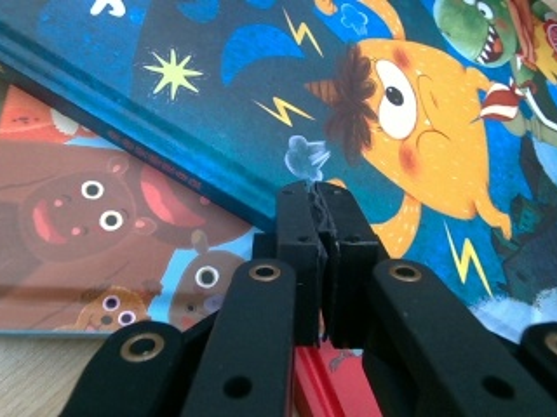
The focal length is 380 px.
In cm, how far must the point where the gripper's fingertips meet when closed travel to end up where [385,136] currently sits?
3.7

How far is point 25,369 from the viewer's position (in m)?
0.10

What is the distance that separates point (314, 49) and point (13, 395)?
0.13 meters

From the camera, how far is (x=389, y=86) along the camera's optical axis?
0.428 feet

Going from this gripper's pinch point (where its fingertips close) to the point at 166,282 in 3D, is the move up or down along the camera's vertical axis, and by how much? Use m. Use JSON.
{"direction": "down", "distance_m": 0.017}

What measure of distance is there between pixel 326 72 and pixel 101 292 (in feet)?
0.29

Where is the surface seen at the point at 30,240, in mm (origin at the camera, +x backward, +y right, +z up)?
(-90, -60, -8)

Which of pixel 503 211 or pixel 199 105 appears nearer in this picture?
pixel 199 105

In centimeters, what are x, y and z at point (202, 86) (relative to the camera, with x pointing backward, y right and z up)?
(-9.8, -2.0, 3.2)

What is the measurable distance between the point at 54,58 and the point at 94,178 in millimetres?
30

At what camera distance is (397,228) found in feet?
0.36

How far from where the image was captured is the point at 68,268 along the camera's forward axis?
0.09 m

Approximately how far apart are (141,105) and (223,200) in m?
0.03

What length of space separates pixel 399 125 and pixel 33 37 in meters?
0.10

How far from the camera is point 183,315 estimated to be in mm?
97

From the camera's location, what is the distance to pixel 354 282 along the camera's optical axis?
0.246ft

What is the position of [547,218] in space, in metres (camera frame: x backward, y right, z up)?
(-0.145, 0.103, -0.004)

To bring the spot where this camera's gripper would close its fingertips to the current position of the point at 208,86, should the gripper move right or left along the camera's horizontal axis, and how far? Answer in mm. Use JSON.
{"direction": "left", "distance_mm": 27}

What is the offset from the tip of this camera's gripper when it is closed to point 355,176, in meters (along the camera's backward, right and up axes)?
(0.002, 0.014, 0.011)

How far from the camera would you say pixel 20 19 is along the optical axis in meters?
0.09

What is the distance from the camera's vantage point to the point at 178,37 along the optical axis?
3.91 inches

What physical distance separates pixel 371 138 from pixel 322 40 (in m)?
0.04

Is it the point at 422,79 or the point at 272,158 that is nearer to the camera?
the point at 272,158

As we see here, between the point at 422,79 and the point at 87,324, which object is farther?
the point at 422,79

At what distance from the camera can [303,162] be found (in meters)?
0.10
